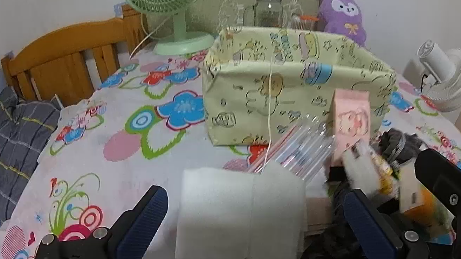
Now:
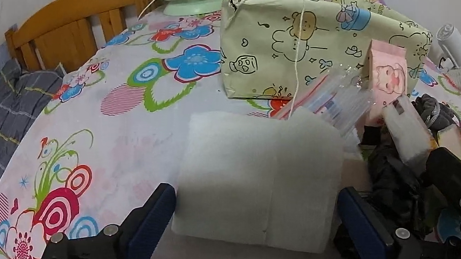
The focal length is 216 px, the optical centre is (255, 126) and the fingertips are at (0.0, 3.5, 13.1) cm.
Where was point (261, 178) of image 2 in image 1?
[241, 220]
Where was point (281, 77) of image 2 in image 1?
[257, 128]
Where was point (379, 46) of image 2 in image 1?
[342, 94]
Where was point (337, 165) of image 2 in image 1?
[300, 209]
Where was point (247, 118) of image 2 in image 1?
[228, 173]
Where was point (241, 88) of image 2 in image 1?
[223, 138]
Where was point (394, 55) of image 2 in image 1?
[357, 100]
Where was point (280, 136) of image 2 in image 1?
[254, 188]
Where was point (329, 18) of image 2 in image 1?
[294, 76]
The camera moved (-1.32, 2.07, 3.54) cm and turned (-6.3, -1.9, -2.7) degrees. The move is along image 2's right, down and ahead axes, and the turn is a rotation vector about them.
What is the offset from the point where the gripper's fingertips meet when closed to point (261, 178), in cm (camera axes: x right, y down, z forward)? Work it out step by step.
In image 1: (241, 220)
Lens distortion: too large to triangulate
Depth by eye ≈ 10.6 cm
Right of the camera = (x - centre x) · depth / focal length = (261 - 255) · 10.6 / 216 = 0.3 cm
Down from the camera = (y - centre y) · depth / focal length = (178 - 126) · 10.6 / 216 = 2.6 cm
From the fingertips = (right, down, depth) - fingertips = (0.3, 2.6, 10.6) - (0.0, 3.5, 13.1) = (0.3, -0.9, -2.5) cm
Between the fingers? maybe
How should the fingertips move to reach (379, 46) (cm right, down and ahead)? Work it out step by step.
In image 1: (342, 94)
Lens distortion: too large to triangulate
Depth by eye ≈ 15.4 cm
Right of the camera ≈ 10.7 cm
Down from the camera ≈ -6.9 cm
From the fingertips = (right, down, depth) - fingertips = (10.7, -6.9, 15.4) - (0.0, 3.5, 13.1) = (10.7, -10.4, 2.3) cm
Between the fingers? no
